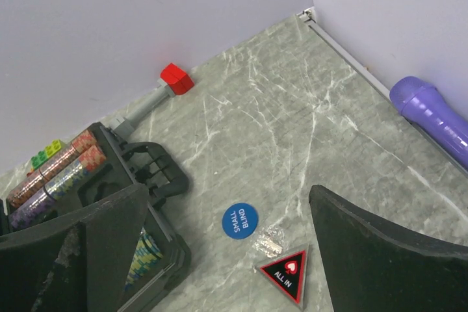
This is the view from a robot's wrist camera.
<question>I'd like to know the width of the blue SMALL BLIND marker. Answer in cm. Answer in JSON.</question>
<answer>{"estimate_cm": 4.7}</answer>
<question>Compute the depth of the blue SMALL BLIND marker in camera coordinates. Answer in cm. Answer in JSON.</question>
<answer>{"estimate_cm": 37.0}</answer>
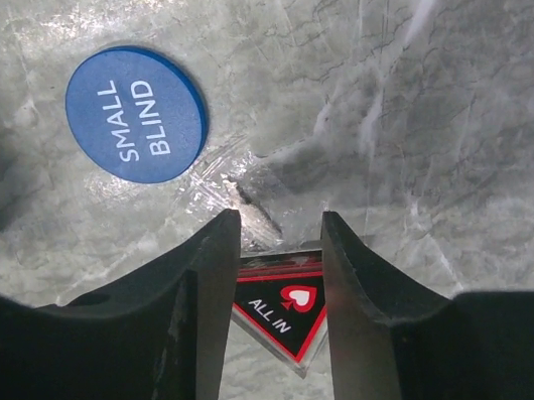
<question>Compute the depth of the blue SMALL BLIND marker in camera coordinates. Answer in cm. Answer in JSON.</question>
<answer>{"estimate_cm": 14.6}</answer>
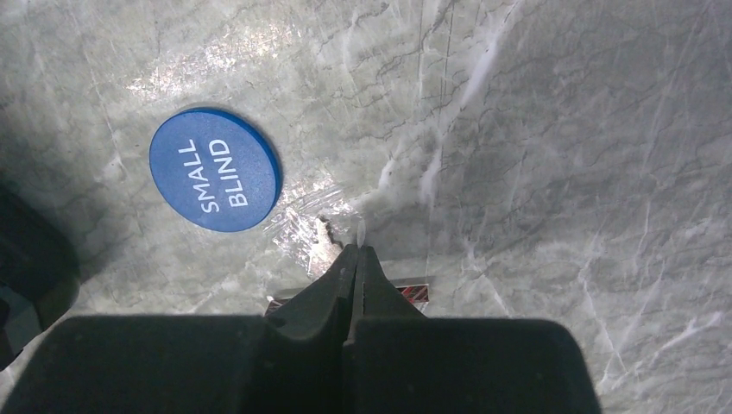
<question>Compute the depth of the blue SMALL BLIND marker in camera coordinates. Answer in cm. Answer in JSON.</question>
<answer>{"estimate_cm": 13.6}</answer>
